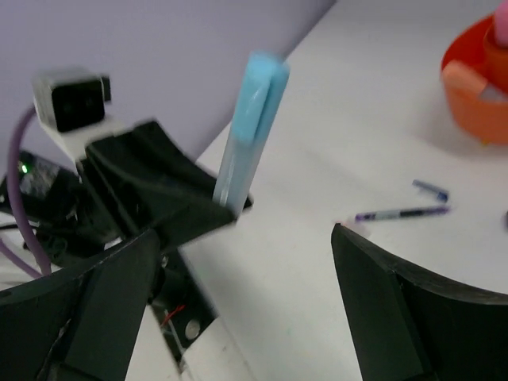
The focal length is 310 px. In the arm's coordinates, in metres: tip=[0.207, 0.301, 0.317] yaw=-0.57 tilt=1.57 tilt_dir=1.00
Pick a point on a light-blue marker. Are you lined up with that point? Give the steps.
Light-blue marker: at (267, 73)
Going straight down, the gripper lands at: (397, 353)
Error right in the picture ≈ 0.036 m, after correcting for the viewing angle (in raw pixels, the point is left of the landing spot)
Error up in the picture ≈ 0.061 m
Picture right, in the arm's axes = (cos(yaw), sin(yaw)) = (cos(-0.57), sin(-0.57)) = (0.842, -0.540)
Picture up, in the arm's axes = (-sin(yaw), cos(yaw)) = (0.540, 0.842)
Move = error right * picture right + error up * picture up = 0.036 * (0.842, -0.540) + 0.061 * (0.540, 0.842) = (0.063, 0.032) m
New position = tip + move = (0.207, 0.301) + (0.063, 0.032) = (0.270, 0.333) m
Distance to move = sqrt(0.063^2 + 0.032^2) = 0.071 m
Lined up (within 0.02 m)? 0.071 >= 0.02, so no
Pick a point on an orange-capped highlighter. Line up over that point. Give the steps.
Orange-capped highlighter: at (459, 75)
Going straight down, the gripper lands at: (397, 353)
Error right in the picture ≈ 0.163 m
Error up in the picture ≈ 0.231 m
Picture right, in the arm's axes = (cos(yaw), sin(yaw)) = (cos(-0.57), sin(-0.57)) = (0.842, -0.540)
Picture up, in the arm's axes = (-sin(yaw), cos(yaw)) = (0.540, 0.842)
Move = error right * picture right + error up * picture up = 0.163 * (0.842, -0.540) + 0.231 * (0.540, 0.842) = (0.262, 0.106) m
New position = tip + move = (0.207, 0.301) + (0.262, 0.106) = (0.469, 0.407) m
Distance to move = sqrt(0.262^2 + 0.106^2) = 0.283 m
Lined up before moving (within 0.02 m)? 0.283 >= 0.02, so no
